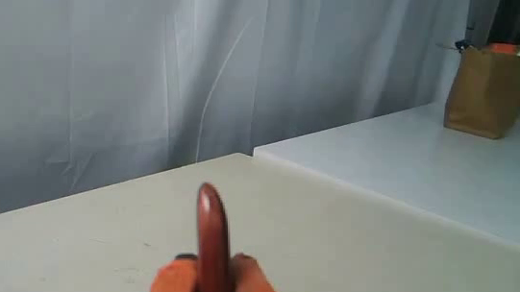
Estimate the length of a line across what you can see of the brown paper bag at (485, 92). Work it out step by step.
Actual span ≈ 23.1 cm
Edges: (476, 133), (496, 52)
Span in the image = √((496 − 476)² + (133 − 52)²) = 83 px
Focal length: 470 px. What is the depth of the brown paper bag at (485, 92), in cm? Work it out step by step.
Depth = focal length × actual span / span in the image = 470 × 23.1 / 83 = 130.8 cm
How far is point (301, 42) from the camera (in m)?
1.157
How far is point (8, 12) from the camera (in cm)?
64.4
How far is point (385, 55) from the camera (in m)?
1.540
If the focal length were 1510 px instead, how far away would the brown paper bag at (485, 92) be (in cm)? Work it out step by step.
Depth = focal length × actual span / span in the image = 1510 × 23.1 / 83 = 420.3 cm
